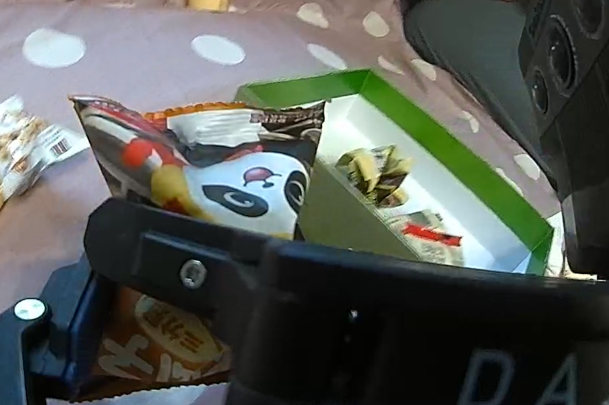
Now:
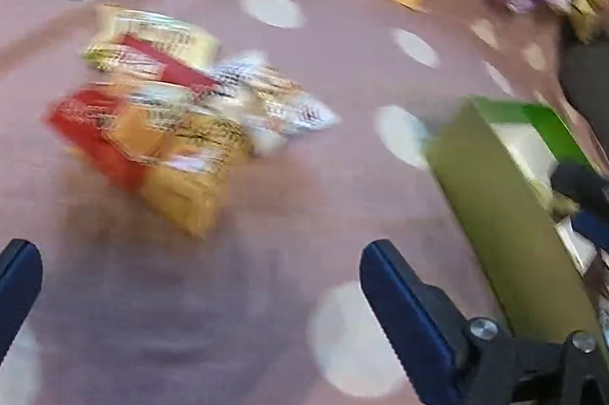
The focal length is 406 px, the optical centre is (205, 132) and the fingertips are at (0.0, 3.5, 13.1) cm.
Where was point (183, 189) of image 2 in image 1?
out of view
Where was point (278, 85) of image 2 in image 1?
[22, 127]
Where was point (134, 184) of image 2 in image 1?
out of view
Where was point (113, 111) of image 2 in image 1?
out of view
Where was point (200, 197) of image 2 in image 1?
out of view
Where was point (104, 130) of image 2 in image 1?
out of view
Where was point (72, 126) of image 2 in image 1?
out of view
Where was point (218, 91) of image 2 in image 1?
out of view
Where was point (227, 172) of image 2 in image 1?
out of view
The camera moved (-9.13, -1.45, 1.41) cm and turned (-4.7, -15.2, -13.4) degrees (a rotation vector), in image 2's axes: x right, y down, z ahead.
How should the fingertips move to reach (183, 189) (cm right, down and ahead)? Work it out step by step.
Match in image 1: out of view, so can't triangulate
Estimated depth ≈ 20.0 cm
Right of the camera = (x - centre x) × depth / focal length = (183 - 205) × 20.0 / 406 = -1.1 cm
Down from the camera = (y - centre y) × depth / focal length = (189 - 132) × 20.0 / 406 = 2.8 cm
Offset = (right, down, depth) - fingertips = (-1.1, 2.8, 20.0) - (0.0, 3.5, 13.1) = (-1.1, -0.7, 6.9) cm
Between the fingers? no
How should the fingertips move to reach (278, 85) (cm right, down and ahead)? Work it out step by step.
Match in image 1: (22, 127)
Lens distortion: too large to triangulate
Estimated depth ≈ 24.6 cm
Right of the camera = (x - centre x) × depth / focal length = (278 - 205) × 24.6 / 406 = 4.4 cm
Down from the camera = (y - centre y) × depth / focal length = (85 - 132) × 24.6 / 406 = -2.8 cm
Offset = (right, down, depth) - fingertips = (4.4, -2.8, 24.6) - (0.0, 3.5, 13.1) = (4.4, -6.3, 11.5) cm
Between the fingers? no
